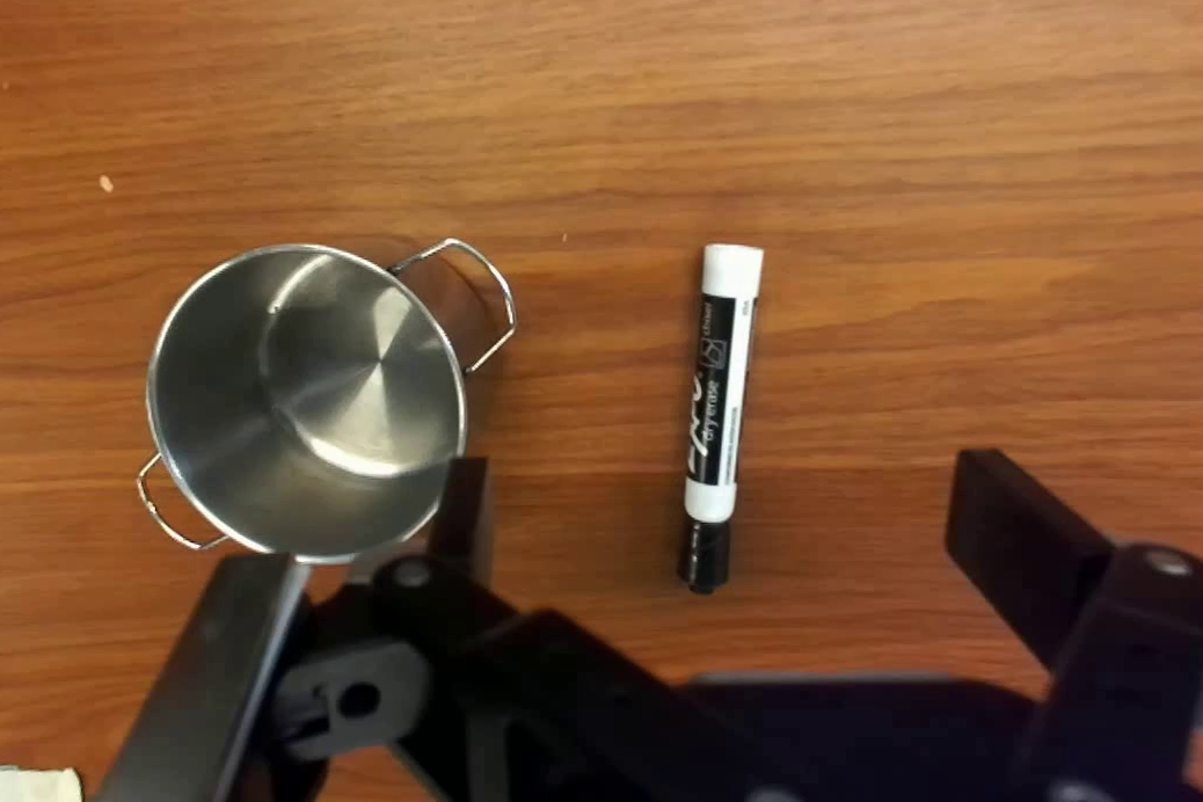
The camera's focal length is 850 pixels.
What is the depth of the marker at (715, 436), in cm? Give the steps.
Physical size ≈ 12.4 cm
Endpoints: (701, 593), (734, 244)
Size in the image = √((734 − 701)² + (593 − 244)²) = 351 px
Distance from the camera = focal length × physical size ÷ size in the image = 850 × 12.4 ÷ 351 = 30.0 cm
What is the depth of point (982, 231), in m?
0.28
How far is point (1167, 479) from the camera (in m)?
0.29
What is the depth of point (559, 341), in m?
0.30
